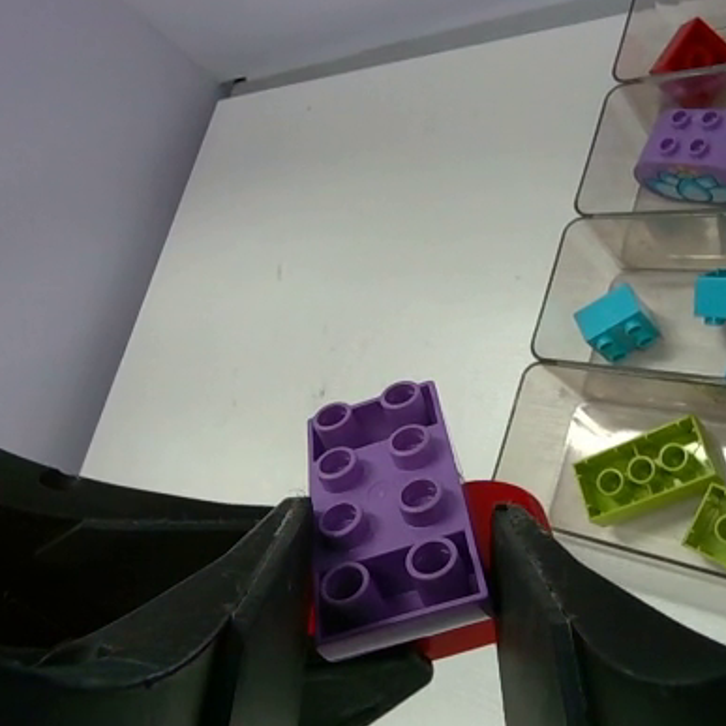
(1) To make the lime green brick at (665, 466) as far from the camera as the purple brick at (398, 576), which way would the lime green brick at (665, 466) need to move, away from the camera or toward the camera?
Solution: Toward the camera.
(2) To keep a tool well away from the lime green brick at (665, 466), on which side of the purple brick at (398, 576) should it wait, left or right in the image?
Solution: Left.
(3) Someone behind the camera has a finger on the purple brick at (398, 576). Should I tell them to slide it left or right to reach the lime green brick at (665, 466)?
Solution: Right.
